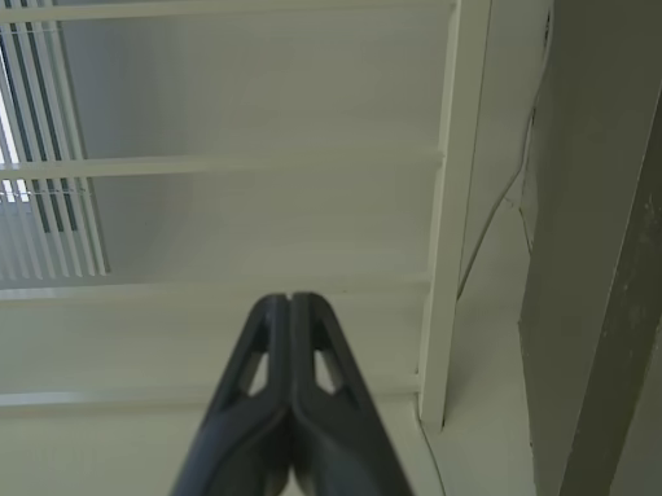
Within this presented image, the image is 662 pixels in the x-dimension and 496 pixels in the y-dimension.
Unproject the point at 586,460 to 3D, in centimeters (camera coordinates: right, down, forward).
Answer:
(37.4, 31.4, 96.7)

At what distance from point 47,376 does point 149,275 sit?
0.250 m

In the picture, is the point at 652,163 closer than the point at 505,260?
Yes

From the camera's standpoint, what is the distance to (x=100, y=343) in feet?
3.602

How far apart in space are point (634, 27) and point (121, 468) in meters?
0.999

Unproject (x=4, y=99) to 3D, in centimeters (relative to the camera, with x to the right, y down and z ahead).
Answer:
(-46.7, -21.4, 87.3)

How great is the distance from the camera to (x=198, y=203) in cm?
110.5

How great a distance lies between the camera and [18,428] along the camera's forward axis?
107.9cm

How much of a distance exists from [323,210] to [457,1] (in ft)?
1.492

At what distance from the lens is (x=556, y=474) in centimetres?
100.4

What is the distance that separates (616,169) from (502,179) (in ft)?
1.061

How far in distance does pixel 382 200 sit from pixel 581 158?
351 millimetres

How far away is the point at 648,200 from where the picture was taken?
0.780 m

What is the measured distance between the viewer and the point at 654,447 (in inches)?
34.86

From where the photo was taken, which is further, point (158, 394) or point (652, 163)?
point (158, 394)

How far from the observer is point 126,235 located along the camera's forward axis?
1.100m

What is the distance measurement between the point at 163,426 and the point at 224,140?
0.514m

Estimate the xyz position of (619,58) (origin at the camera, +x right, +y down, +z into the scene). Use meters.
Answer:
(0.342, -0.225, 0.794)

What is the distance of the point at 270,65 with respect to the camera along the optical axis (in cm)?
102.6

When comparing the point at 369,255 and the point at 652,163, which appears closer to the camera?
the point at 652,163

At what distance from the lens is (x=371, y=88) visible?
3.520ft
